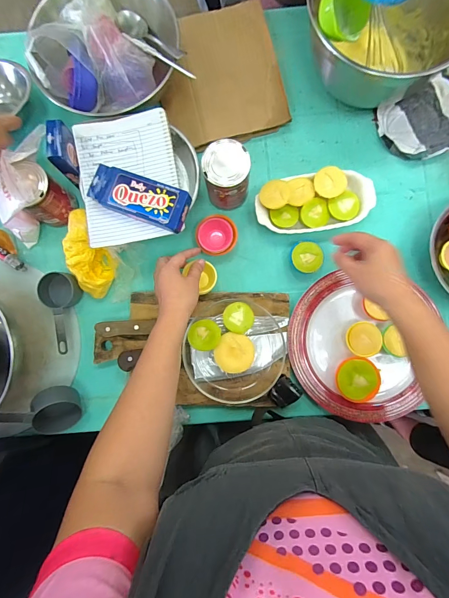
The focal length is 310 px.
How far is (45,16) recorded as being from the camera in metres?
0.488

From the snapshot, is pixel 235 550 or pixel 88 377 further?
pixel 88 377

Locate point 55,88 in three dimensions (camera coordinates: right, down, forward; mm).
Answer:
(-287, -356, 523)

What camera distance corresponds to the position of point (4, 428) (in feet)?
1.683

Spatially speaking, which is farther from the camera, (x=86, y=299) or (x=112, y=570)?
(x=86, y=299)

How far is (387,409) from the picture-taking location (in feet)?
1.646

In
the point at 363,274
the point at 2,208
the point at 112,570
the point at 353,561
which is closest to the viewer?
the point at 353,561

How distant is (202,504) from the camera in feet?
0.777

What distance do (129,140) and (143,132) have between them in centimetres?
2.5

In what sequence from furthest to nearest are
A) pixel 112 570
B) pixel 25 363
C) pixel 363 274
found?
1. pixel 25 363
2. pixel 363 274
3. pixel 112 570

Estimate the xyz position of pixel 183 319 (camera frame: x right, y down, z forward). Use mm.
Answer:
(-57, 28, 424)

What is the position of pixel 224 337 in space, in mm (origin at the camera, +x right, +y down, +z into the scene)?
(0, 60, 485)

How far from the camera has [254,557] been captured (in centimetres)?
19.5

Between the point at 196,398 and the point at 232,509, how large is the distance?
0.294m

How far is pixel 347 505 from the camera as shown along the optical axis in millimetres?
216

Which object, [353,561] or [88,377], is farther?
[88,377]

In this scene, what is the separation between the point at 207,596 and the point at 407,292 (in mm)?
336

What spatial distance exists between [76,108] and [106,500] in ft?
1.860

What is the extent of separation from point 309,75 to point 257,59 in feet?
0.329

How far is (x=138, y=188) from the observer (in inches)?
18.04

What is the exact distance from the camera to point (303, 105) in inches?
22.62

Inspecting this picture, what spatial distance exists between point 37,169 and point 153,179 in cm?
17.9

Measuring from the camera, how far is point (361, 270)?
39.3cm
